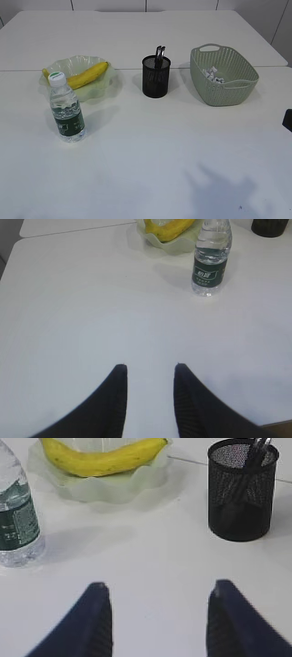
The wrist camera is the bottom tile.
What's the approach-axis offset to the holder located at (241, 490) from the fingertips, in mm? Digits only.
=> 365
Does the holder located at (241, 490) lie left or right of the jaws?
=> right
